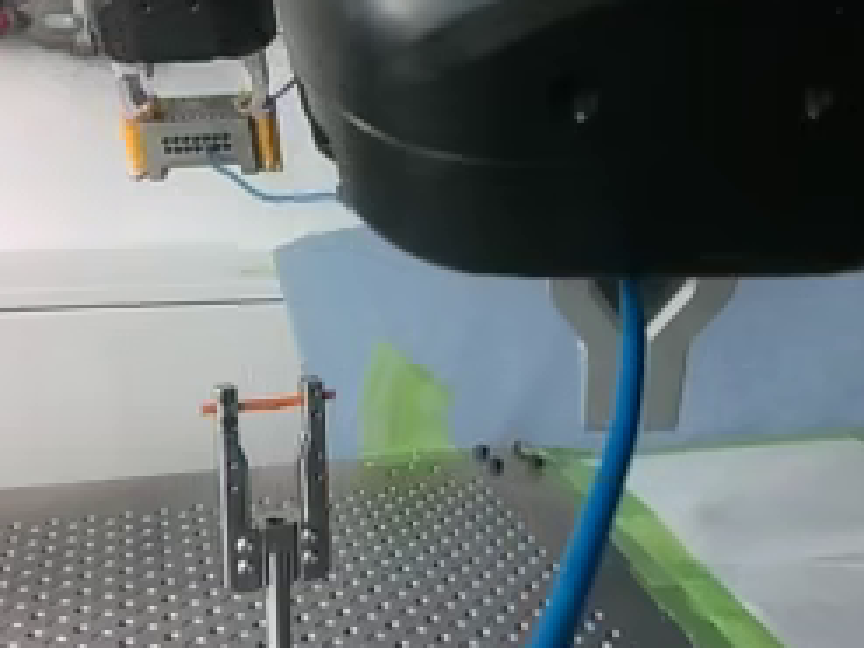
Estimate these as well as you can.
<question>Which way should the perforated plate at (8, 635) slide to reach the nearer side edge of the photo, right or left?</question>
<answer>Left</answer>
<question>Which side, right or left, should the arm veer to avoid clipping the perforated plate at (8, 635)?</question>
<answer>Right</answer>
